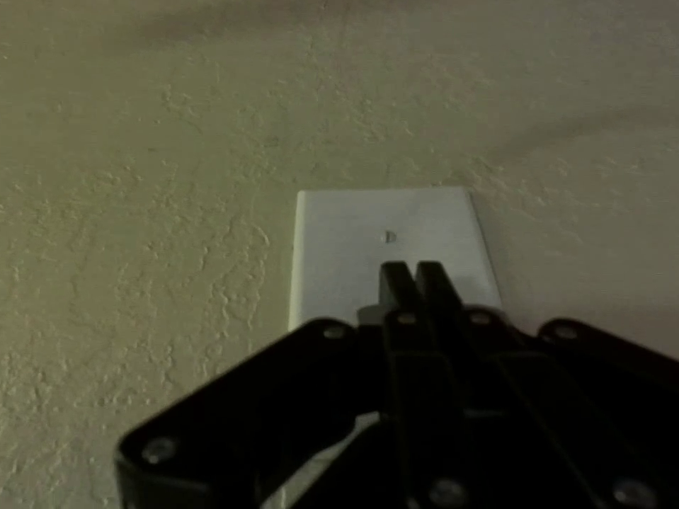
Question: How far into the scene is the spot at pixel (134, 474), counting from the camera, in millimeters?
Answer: Around 77 millimeters.

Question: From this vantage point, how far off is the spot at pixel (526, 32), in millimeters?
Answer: Roughly 356 millimeters from the viewpoint.

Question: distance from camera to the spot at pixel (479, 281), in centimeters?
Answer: Estimated at 21.0 centimeters.

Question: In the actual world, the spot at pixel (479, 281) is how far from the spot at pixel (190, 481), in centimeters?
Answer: Looks like 15.3 centimeters.

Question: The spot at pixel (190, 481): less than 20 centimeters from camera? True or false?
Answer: True.

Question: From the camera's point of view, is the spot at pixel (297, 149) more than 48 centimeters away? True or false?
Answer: False.

